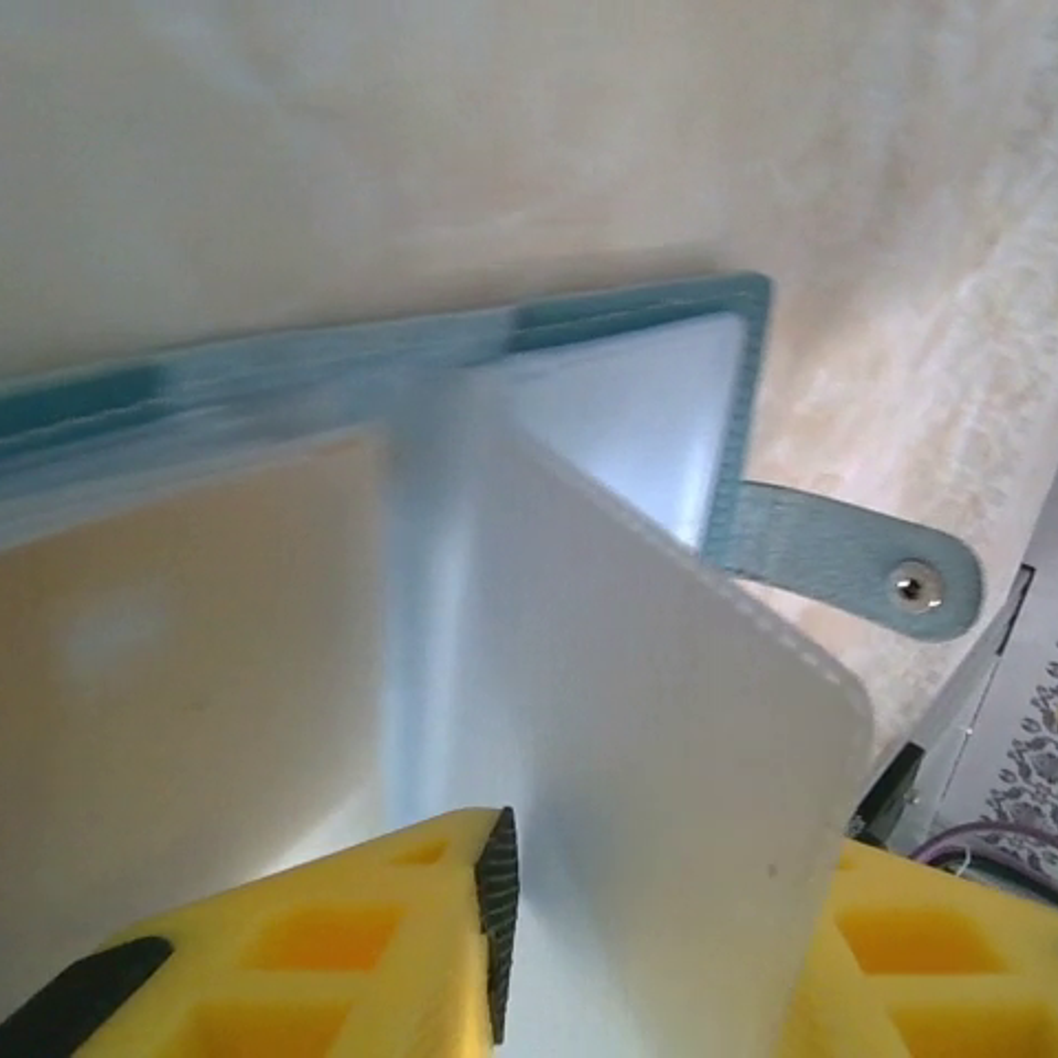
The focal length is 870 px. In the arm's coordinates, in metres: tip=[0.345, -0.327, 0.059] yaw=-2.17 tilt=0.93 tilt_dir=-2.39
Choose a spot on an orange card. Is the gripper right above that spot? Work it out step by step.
Orange card: pixel (144, 664)
Going straight down, the gripper lands at: (458, 742)
Offset right in the image ~ -0.025 m
Offset up in the image ~ 0.022 m
Image right, in the arm's axes = (cos(yaw), sin(yaw)) = (cos(-2.17), sin(-2.17)) = (-0.564, -0.826)
Image up, in the arm's axes = (-sin(yaw), cos(yaw)) = (0.826, -0.564)
Move = offset right * image right + offset up * image up = -0.025 * (-0.564, -0.826) + 0.022 * (0.826, -0.564) = (0.032, 0.008) m
Target = tip + move = (0.345, -0.327) + (0.032, 0.008) = (0.377, -0.319) m
Length of the move = sqrt(0.032**2 + 0.008**2) = 0.033 m
Lined up (within 0.02 m)? 0.033 >= 0.02, so no
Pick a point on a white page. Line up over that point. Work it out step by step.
White page: pixel (653, 730)
Going straight down, the gripper lands at: (458, 742)
Offset right in the image ~ -0.005 m, ignoring height (the point only appears right of the landing spot because of the viewpoint)
Offset up in the image ~ 0.028 m
Image right, in the arm's axes = (cos(yaw), sin(yaw)) = (cos(-2.17), sin(-2.17)) = (-0.564, -0.826)
Image up, in the arm's axes = (-sin(yaw), cos(yaw)) = (0.826, -0.564)
Move = offset right * image right + offset up * image up = -0.005 * (-0.564, -0.826) + 0.028 * (0.826, -0.564) = (0.026, -0.012) m
Target = tip + move = (0.345, -0.327) + (0.026, -0.012) = (0.371, -0.339) m
Length of the move = sqrt(0.026**2 + (-0.012)**2) = 0.029 m
Lined up before moving (within 0.02 m)? 0.029 >= 0.02, so no
